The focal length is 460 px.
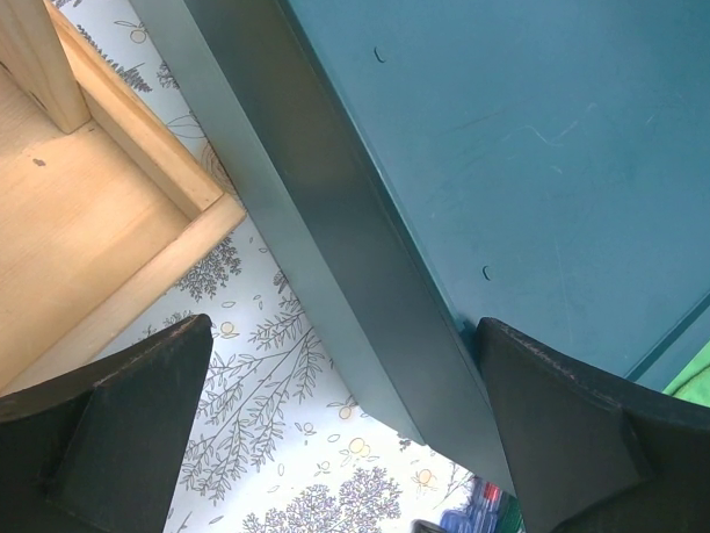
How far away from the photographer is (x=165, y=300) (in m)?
0.261

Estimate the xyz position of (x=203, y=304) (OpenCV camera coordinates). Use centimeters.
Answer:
(-9.0, 2.3, 27.0)

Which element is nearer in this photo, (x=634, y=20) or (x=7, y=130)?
(x=634, y=20)

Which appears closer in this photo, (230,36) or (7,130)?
(230,36)

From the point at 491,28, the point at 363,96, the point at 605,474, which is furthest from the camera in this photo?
the point at 491,28

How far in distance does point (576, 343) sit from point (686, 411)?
102 mm

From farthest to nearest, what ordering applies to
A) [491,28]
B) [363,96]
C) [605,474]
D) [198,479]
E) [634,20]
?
[198,479], [634,20], [491,28], [363,96], [605,474]

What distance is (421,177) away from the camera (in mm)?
146

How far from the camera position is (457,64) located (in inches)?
6.13

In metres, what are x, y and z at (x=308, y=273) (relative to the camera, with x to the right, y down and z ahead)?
(-0.025, 0.004, 0.242)

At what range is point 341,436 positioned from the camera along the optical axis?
0.981 ft

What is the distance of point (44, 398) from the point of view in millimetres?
78

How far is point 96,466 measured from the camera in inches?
3.22

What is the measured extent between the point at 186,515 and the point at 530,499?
224mm

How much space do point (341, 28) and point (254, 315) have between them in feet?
0.606

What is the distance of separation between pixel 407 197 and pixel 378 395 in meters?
0.137

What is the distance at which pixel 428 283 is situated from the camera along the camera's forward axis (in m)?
0.144

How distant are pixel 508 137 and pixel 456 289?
0.059 meters

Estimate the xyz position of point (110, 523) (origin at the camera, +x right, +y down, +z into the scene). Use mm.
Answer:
(-48, 50, 87)

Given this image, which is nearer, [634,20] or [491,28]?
[491,28]

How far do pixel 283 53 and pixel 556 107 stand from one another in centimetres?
10.2

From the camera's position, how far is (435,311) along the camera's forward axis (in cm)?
14.7

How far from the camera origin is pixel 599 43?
184 mm
